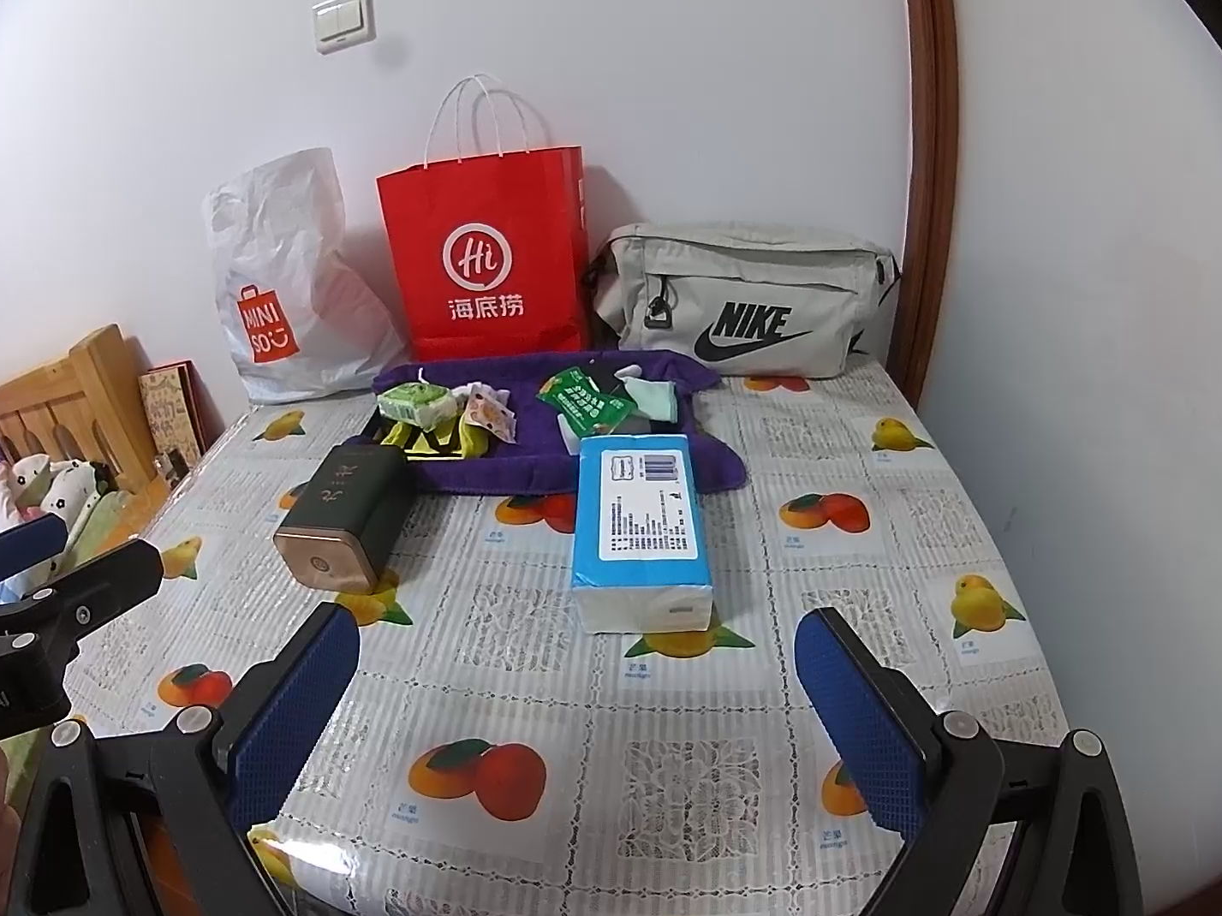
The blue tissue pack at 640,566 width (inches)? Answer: It's about 3.4 in across.
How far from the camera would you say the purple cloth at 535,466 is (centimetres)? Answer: 45.9 cm or so.
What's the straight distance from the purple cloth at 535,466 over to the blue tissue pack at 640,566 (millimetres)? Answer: I get 163 mm.
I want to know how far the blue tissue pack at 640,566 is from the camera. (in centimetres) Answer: I'd estimate 32.9 cm.
